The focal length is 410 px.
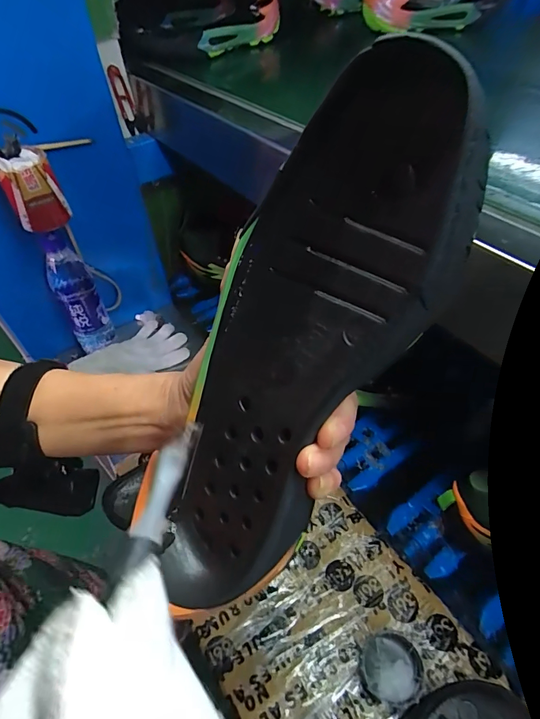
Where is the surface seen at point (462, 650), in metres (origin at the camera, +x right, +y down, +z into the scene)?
(0.204, 0.309, 0.430)

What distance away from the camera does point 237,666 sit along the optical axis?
42.7 cm

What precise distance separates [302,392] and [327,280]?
0.058m

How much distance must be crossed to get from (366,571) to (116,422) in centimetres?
37.1

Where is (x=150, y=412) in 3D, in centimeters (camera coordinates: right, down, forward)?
(-7.7, 3.5, 26.3)

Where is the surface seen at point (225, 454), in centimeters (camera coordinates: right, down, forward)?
(-2.5, 5.4, 23.1)

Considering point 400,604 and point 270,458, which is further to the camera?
point 400,604

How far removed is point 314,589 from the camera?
47.4 centimetres

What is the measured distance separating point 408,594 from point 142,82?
749mm

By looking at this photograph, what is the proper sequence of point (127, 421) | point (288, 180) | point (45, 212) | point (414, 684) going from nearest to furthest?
point (288, 180), point (127, 421), point (414, 684), point (45, 212)

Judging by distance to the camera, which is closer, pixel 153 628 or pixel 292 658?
pixel 153 628

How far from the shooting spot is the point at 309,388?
20.6cm

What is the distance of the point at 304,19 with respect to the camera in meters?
0.795

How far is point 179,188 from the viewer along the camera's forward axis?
724 millimetres

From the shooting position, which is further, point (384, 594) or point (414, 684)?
point (384, 594)

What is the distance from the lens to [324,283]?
205 millimetres

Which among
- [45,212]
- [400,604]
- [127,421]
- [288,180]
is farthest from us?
[45,212]

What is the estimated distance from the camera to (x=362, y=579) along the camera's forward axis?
18.78 inches

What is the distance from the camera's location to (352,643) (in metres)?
0.436

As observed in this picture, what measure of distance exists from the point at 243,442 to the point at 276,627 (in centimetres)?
33.8

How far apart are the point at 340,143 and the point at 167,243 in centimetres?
72.0

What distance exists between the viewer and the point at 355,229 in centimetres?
19.1

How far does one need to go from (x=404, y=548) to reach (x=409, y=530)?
37 mm
